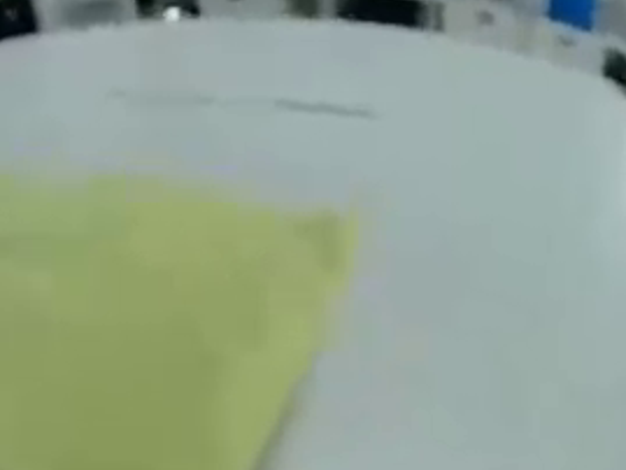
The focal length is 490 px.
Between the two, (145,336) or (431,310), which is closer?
(145,336)

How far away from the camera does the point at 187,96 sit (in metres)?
0.511

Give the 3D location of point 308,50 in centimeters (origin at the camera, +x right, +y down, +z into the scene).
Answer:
(0.6, -28.5, 72.1)

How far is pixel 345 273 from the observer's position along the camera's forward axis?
25.4 cm

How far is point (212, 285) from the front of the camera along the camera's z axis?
0.765 feet

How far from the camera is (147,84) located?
56.6 cm

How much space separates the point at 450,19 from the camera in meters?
2.119

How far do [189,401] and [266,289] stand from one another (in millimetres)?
72

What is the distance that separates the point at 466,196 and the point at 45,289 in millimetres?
280

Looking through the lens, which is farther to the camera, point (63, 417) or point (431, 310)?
point (431, 310)

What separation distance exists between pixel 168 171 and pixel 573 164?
367mm

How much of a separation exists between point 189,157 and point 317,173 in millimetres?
102

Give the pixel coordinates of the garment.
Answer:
(70, 347)

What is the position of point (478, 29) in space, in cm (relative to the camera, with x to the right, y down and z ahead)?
(82.7, -98.2, 210.2)

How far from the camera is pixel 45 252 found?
253mm

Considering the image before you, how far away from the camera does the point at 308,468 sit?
0.521ft

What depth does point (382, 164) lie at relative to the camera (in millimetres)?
373

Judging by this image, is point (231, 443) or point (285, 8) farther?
point (285, 8)
